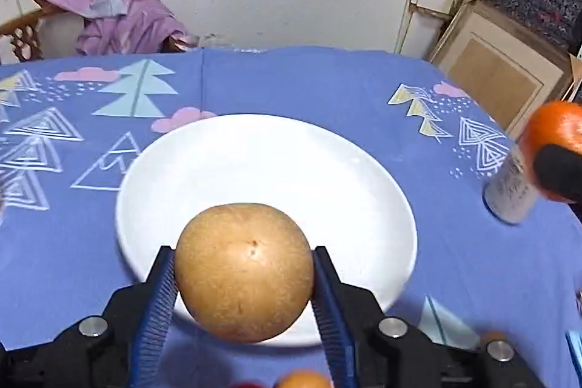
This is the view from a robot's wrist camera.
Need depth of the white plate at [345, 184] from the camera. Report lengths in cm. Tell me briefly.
Roughly 37.7 cm.
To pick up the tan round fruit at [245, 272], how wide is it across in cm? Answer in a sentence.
I'd say 4.3 cm.
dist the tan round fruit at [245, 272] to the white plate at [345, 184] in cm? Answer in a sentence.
That's roughly 29.4 cm.
